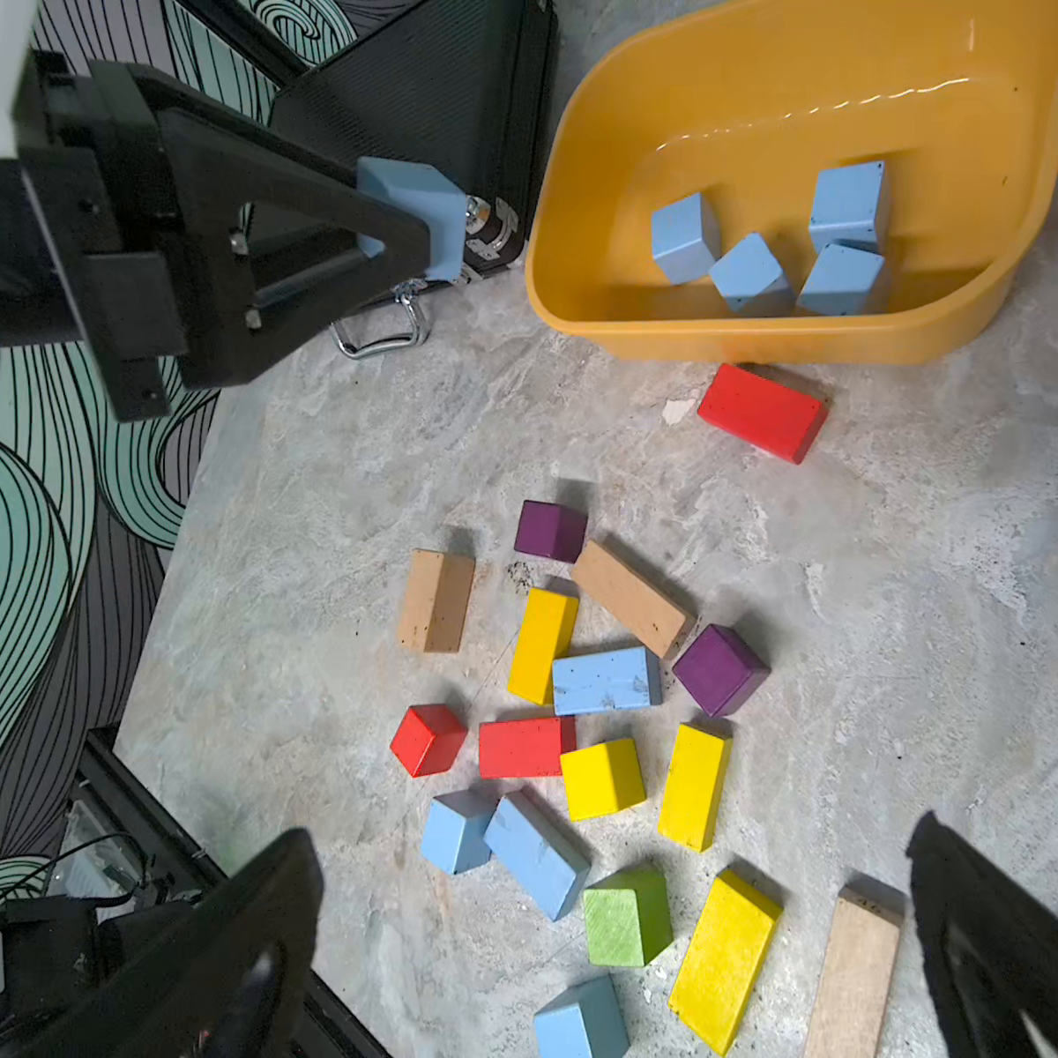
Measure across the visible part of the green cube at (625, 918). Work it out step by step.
Physical size ≈ 4.0 cm
Opposite edges: (585, 923), (668, 913)
Size in pixels = √((668 - 585)² + (923 - 913)²) = 84 px
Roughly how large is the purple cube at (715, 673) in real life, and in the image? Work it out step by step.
Physical size ≈ 3.3 cm
Opposite edges: (693, 696), (745, 644)
Size in pixels = √((745 - 693)² + (696 - 644)²) = 74 px
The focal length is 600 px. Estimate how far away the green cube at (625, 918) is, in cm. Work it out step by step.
Depth = focal length × physical size / size in pixels = 600 × 4.0 / 84 = 28.6 cm
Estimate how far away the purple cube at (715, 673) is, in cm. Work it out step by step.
Depth = focal length × physical size / size in pixels = 600 × 3.3 / 74 = 26.8 cm
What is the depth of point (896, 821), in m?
0.252
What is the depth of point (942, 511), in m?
0.266
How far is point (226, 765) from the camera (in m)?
0.495
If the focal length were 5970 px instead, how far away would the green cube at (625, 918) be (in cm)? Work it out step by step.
Depth = focal length × physical size / size in pixels = 5970 × 4.0 / 84 = 284.3 cm
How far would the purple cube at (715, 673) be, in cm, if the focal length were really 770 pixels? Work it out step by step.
Depth = focal length × physical size / size in pixels = 770 × 3.3 / 74 = 34.3 cm
